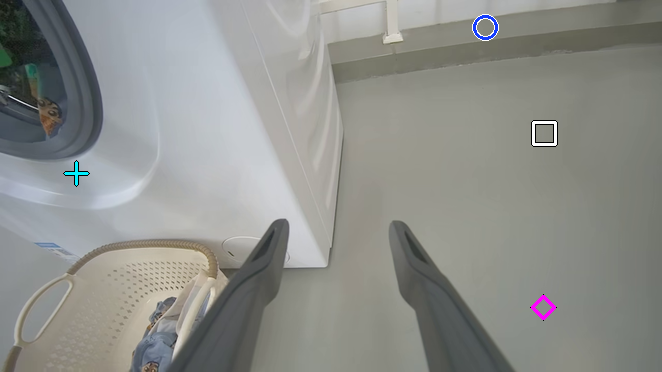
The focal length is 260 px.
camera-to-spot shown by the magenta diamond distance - 33.6 cm
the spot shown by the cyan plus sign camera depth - 31.8 cm
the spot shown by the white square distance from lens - 54.1 cm
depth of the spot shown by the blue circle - 80.1 cm
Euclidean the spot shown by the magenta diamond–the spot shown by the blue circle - 85.3 cm
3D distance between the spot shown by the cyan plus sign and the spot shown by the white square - 84.2 cm
